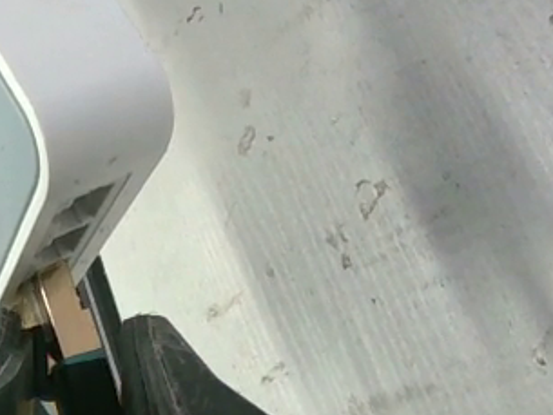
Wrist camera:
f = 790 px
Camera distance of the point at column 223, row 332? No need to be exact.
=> 13 inches
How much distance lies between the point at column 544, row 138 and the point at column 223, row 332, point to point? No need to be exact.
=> 6 inches
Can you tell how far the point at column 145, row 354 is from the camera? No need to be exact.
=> 5 inches
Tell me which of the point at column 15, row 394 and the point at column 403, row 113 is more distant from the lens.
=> the point at column 403, row 113
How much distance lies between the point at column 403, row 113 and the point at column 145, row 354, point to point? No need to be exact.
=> 7 inches
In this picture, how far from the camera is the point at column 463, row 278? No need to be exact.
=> 10 inches
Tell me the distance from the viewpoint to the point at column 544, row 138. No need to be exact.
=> 10 inches
